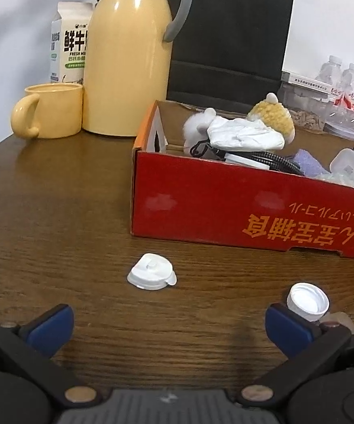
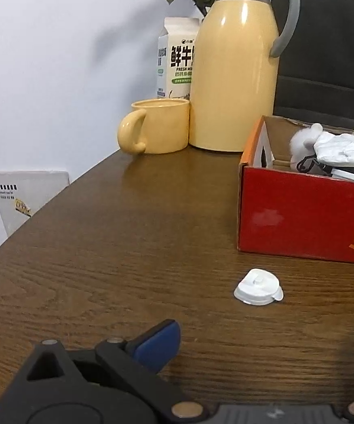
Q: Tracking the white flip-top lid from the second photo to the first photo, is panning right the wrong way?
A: yes
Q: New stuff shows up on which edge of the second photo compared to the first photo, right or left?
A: left
